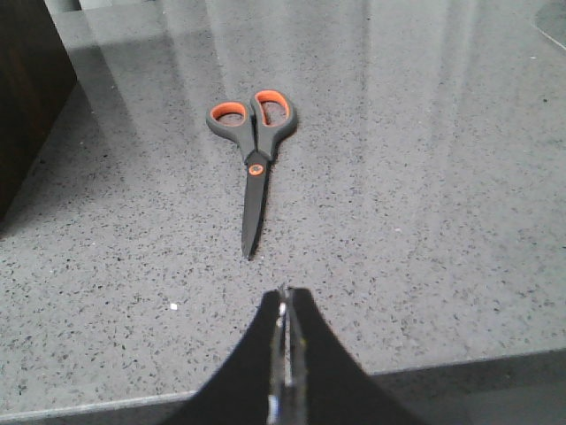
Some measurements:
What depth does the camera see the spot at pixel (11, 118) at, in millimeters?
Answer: The depth is 352mm.
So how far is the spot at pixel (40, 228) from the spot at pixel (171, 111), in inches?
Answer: Best guess: 6.5in.
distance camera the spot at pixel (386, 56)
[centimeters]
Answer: Close to 46.6cm.
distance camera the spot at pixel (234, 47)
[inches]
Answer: About 20.6in from the camera.
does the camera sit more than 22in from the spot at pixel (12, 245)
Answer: No.
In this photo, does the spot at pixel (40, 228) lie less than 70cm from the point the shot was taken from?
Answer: Yes.
